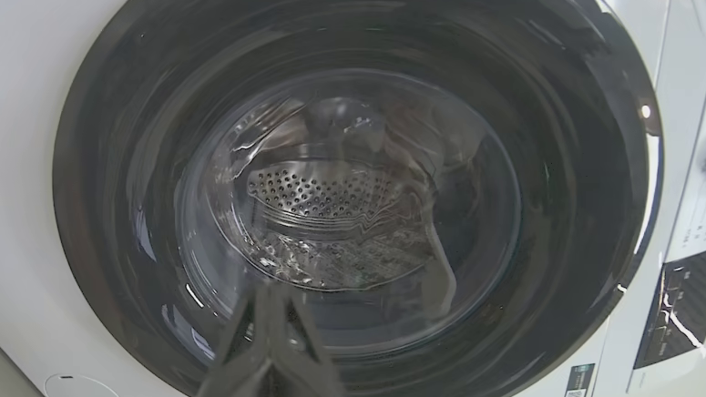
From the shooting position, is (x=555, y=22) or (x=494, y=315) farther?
(x=494, y=315)

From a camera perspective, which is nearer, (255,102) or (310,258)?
(255,102)

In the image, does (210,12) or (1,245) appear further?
(1,245)

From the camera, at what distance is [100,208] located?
1.113 ft

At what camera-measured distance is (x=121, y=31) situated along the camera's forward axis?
0.894ft

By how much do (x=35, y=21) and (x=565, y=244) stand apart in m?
0.443

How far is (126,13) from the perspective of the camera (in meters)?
0.269

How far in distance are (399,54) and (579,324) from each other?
0.292 meters

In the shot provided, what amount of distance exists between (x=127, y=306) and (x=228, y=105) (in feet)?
0.710

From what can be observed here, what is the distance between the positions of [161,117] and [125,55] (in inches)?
2.02

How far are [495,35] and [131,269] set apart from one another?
340 millimetres

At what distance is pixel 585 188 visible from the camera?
14.60 inches

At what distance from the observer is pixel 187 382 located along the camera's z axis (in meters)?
0.431

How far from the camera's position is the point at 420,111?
364 millimetres

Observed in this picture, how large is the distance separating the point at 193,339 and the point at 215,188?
0.528 feet

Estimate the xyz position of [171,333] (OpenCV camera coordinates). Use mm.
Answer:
(-179, 134, 411)

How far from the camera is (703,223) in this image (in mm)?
443

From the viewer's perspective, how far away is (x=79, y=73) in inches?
11.22

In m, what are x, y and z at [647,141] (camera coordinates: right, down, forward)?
(0.203, -0.039, 0.350)

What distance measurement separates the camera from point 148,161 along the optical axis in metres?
0.336

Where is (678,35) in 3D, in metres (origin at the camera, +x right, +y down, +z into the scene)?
(0.217, -0.110, 0.342)
